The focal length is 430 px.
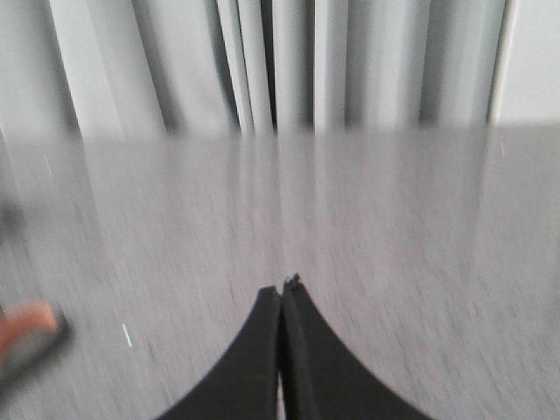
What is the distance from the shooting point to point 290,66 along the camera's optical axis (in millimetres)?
651

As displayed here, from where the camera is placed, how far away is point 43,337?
0.826 ft

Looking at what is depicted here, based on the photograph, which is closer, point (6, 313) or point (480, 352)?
point (480, 352)

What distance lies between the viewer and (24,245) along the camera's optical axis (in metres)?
0.363

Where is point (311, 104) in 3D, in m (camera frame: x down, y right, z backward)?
(-0.153, 0.045, -0.682)

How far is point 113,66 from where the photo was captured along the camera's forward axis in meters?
0.612

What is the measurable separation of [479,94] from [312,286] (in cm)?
51.9

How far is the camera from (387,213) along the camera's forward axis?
1.254 feet

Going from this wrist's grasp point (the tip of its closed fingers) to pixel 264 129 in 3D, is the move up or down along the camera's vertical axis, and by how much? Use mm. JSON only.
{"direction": "up", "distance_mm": 145}

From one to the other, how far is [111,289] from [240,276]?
3.45 inches

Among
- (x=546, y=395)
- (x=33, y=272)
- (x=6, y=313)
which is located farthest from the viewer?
(x=33, y=272)

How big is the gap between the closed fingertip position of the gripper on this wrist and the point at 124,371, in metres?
0.148

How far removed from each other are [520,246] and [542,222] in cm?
5.1

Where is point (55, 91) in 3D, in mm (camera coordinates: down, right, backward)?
(-165, -343, -651)

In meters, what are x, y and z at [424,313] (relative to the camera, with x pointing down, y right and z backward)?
(0.067, 0.084, -0.255)

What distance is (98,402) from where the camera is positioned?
0.208 meters

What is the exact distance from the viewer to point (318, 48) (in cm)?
63.2

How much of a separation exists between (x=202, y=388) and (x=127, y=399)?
0.545 ft

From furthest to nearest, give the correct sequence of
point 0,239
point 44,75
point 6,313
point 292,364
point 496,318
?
point 44,75 → point 0,239 → point 6,313 → point 496,318 → point 292,364

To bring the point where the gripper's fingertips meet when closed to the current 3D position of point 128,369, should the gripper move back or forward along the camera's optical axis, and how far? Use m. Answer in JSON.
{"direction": "forward", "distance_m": 0.109}

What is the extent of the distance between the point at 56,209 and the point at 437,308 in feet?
1.193

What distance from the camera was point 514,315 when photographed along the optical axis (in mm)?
249

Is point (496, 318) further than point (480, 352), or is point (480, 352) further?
point (496, 318)

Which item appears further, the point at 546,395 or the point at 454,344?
the point at 454,344

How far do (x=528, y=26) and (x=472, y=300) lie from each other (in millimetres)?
525

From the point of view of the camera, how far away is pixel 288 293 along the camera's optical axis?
0.350 feet

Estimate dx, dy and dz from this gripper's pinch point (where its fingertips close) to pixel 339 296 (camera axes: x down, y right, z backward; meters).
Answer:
(0.029, 0.035, -0.157)
